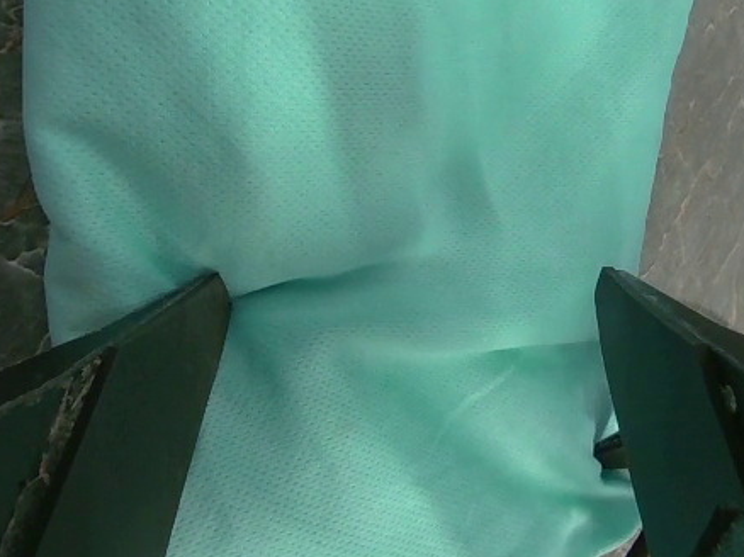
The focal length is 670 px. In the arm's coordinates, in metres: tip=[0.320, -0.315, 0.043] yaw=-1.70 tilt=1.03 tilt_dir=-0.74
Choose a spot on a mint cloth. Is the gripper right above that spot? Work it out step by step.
Mint cloth: pixel (352, 58)
Where the gripper would land: (358, 279)
Gap right in the image ≈ -0.014 m
Gap up in the image ≈ 0.050 m
Image right, in the arm's axes = (cos(yaw), sin(yaw)) = (cos(-1.70), sin(-1.70)) = (-0.129, -0.992)
Image up, in the arm's axes = (-sin(yaw), cos(yaw)) = (0.992, -0.129)
Move = gap right × image right + gap up × image up = -0.014 × (-0.129, -0.992) + 0.050 × (0.992, -0.129) = (0.051, 0.007) m
Goal = tip + move = (0.320, -0.315) + (0.051, 0.007) = (0.371, -0.308) m
Length of the move = √(0.051² + 0.007²) = 0.051 m
Lined up (within 0.02 m)? 0.051 ≥ 0.02, so no
